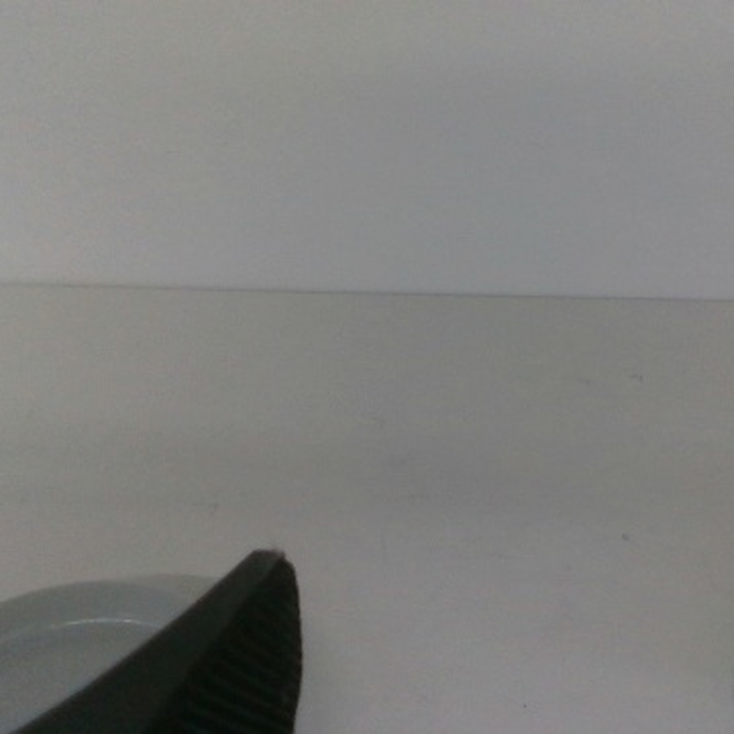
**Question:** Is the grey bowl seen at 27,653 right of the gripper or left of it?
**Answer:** Left

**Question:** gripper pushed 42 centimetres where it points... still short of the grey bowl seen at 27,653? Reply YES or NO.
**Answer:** NO

